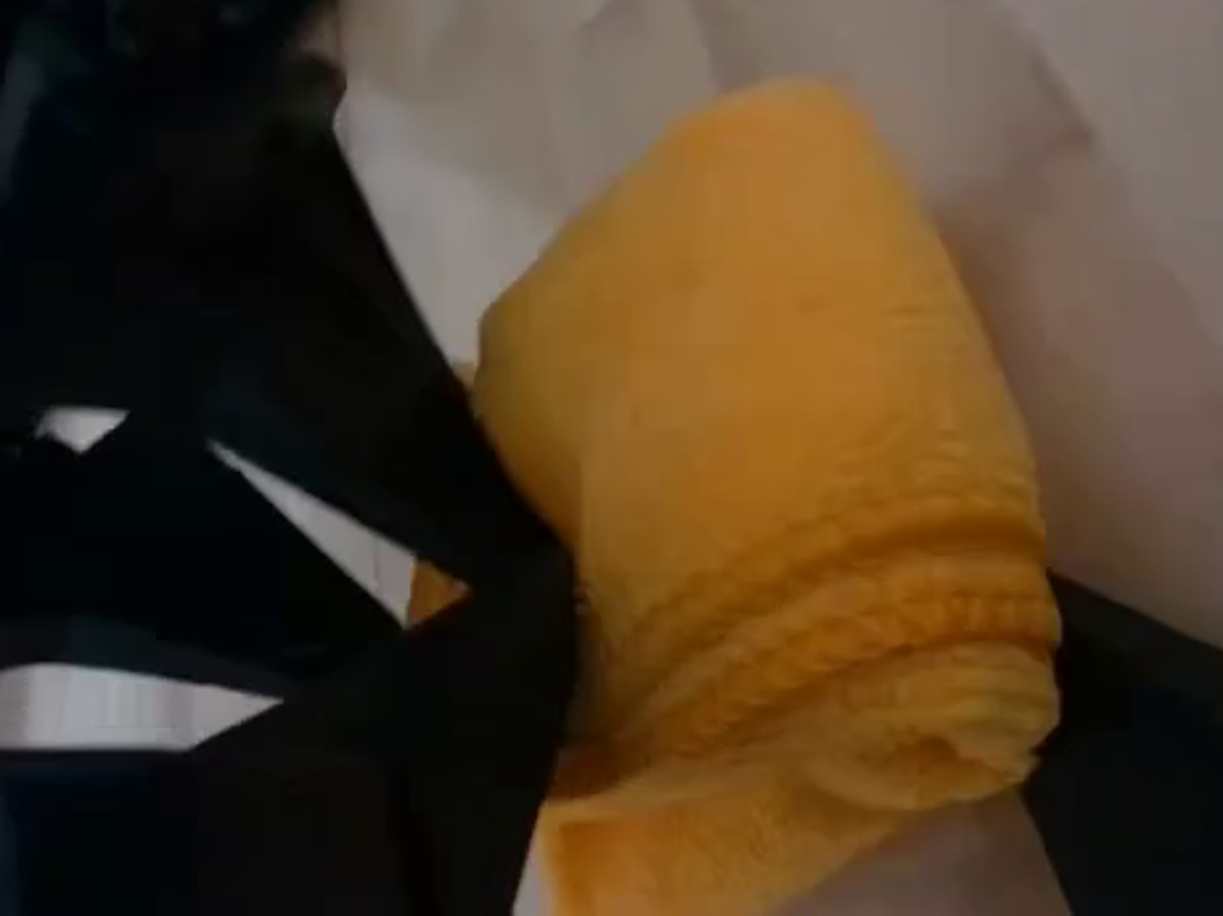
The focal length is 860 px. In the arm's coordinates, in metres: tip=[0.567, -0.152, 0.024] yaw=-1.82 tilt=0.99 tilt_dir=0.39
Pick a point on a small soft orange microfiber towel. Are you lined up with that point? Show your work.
Small soft orange microfiber towel: pixel (745, 409)
Going straight down, the gripper lands at: (792, 597)
Offset right in the image ≈ 0.012 m (as if seen from straight overhead; perspective puts the point's pixel left of the landing spot)
Offset up in the image ≈ 0.014 m
Image right, in the arm's axes = (cos(yaw), sin(yaw)) = (cos(-1.82), sin(-1.82)) = (-0.247, -0.969)
Image up, in the arm's axes = (-sin(yaw), cos(yaw)) = (0.969, -0.247)
Move = offset right × image right + offset up × image up = 0.012 × (-0.247, -0.969) + 0.014 × (0.969, -0.247) = (0.011, -0.015) m
New position = tip + move = (0.567, -0.152) + (0.011, -0.015) = (0.578, -0.167) m
Distance to move = √(0.011² + (-0.015)²) = 0.019 m
Lined up (within 0.02 m)? 0.019 < 0.02, so yes
